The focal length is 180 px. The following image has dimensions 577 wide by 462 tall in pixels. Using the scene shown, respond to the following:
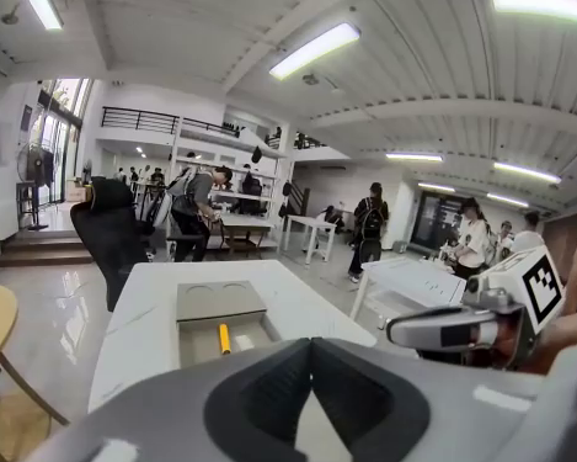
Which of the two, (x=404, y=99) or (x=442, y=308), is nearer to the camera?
(x=442, y=308)

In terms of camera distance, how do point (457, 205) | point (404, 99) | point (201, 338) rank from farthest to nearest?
point (457, 205) → point (404, 99) → point (201, 338)

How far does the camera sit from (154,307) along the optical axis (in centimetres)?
45.6

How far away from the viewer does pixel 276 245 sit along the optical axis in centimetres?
354.8

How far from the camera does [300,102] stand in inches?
123.78

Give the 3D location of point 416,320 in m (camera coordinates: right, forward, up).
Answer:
(0.127, 0.146, -0.088)

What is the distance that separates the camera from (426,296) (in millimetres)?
760

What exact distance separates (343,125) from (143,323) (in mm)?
4343

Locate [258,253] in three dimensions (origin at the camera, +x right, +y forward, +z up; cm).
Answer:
(-53.8, 331.8, -39.7)

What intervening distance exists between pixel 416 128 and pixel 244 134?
6777 millimetres

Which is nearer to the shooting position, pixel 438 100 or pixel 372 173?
pixel 438 100

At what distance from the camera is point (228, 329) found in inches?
16.80

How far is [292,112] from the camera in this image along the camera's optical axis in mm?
3507

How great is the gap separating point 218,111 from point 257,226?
7.282 metres

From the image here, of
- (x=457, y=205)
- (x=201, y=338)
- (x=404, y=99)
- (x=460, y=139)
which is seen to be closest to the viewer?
(x=201, y=338)

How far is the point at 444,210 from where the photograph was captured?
4585 millimetres

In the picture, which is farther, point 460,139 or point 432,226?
point 432,226

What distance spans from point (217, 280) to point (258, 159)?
8.388 ft

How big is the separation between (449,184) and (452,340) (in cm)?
648.6

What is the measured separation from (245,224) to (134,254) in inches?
60.34

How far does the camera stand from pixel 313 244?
3.144 m

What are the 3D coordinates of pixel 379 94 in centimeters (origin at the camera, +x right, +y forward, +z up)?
(129.4, 223.7, 206.2)

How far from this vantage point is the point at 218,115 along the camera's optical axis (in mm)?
7138
